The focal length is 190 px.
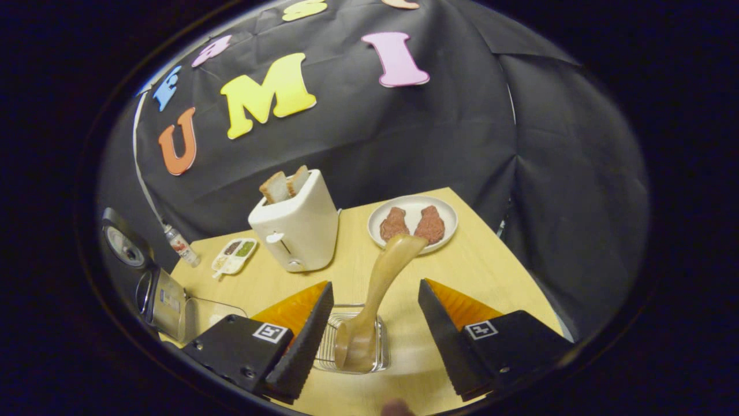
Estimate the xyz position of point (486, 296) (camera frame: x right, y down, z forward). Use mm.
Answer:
(183, 152, 224)

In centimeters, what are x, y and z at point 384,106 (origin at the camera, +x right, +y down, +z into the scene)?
(4.1, -38.0, 50.3)

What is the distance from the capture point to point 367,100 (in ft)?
1.606

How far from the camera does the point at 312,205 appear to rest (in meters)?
0.333

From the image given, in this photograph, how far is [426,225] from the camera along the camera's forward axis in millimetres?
392

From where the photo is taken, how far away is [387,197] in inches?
26.09

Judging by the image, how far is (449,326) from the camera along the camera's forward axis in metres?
0.075

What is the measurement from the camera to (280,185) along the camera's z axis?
37.5 centimetres

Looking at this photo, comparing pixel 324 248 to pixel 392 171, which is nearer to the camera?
pixel 324 248

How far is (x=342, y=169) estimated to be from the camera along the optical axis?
0.598 m

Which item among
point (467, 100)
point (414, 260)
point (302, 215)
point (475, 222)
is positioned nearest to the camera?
point (302, 215)

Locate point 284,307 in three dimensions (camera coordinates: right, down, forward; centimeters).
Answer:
(-5.6, 7.0, 9.6)

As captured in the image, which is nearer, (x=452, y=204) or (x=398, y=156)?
(x=452, y=204)

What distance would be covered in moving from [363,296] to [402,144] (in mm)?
518

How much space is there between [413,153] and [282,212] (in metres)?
0.477

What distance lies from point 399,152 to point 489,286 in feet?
1.682

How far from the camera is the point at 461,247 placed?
33.1 cm

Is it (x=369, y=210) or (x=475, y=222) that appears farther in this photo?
(x=369, y=210)

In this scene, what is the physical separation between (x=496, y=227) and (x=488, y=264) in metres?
0.655

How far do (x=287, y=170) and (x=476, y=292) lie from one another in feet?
2.126

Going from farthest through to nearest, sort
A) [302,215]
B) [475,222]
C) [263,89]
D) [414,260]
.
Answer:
[263,89]
[475,222]
[414,260]
[302,215]

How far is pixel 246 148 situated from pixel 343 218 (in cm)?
46.3

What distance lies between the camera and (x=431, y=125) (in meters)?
0.541
